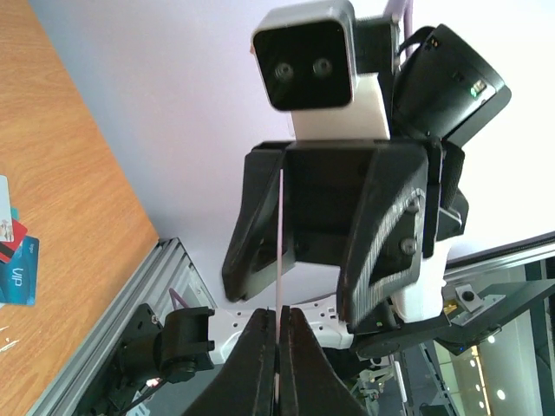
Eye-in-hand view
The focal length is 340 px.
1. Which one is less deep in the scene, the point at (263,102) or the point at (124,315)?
The point at (124,315) sits closer.
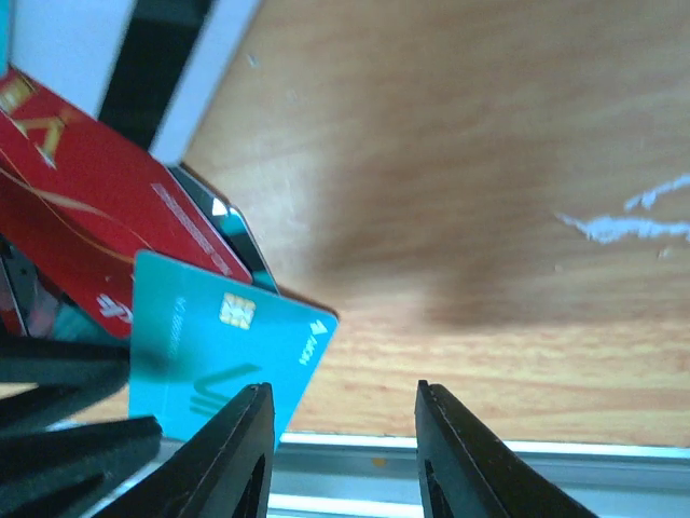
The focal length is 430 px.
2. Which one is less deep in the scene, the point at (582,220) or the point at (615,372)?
The point at (582,220) sits closer.
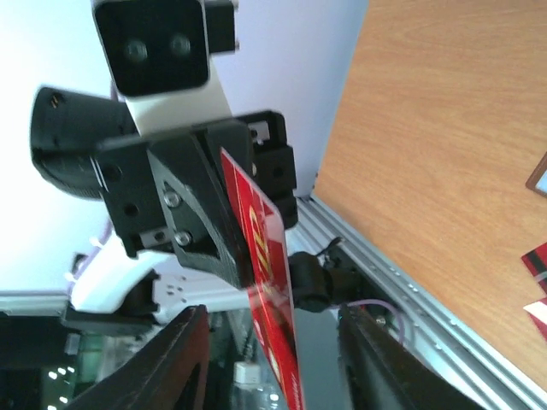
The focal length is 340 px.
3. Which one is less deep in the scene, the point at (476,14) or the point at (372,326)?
The point at (372,326) sits closer.
